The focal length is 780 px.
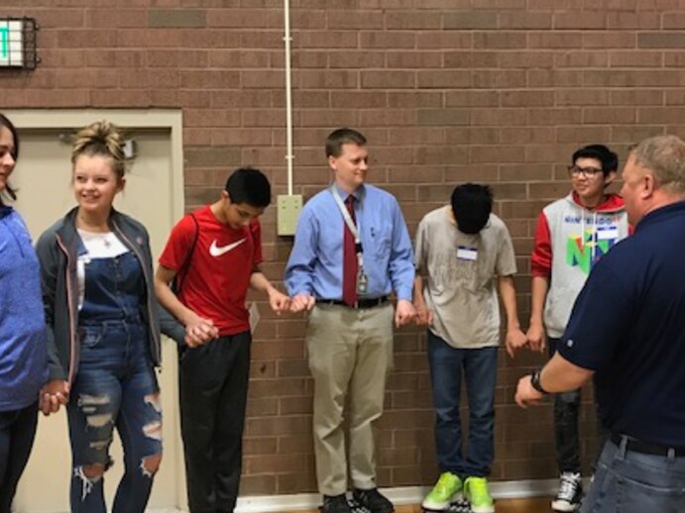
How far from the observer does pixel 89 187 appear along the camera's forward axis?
2478mm

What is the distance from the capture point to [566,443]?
3.43 m

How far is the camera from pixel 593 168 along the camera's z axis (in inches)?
124

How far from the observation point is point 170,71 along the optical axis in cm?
363

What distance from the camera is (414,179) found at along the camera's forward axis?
12.2ft

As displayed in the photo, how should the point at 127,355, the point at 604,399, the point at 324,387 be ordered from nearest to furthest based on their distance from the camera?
the point at 604,399 → the point at 127,355 → the point at 324,387

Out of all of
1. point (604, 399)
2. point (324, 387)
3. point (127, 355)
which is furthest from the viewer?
point (324, 387)

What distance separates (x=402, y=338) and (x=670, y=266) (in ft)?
6.93

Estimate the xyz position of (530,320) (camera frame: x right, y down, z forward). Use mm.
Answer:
(868, 294, 3577)

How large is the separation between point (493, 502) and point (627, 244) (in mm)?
2168

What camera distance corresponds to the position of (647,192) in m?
1.84

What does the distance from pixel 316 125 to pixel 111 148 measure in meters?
1.31

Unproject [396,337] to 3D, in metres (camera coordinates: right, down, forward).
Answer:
(0.26, 0.38, 3.75)

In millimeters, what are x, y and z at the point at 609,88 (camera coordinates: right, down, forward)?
(1300, -818, 3710)

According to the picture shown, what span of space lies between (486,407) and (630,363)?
5.25 ft

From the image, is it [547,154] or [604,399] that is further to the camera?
[547,154]

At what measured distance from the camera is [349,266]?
3.23m

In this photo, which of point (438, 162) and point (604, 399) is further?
point (438, 162)

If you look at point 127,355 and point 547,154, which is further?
point 547,154

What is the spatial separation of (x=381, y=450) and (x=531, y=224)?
131 cm

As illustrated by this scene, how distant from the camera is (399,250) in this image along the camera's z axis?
10.8ft

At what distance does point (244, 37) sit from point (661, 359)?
2540 millimetres

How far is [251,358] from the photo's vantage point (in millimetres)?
3731
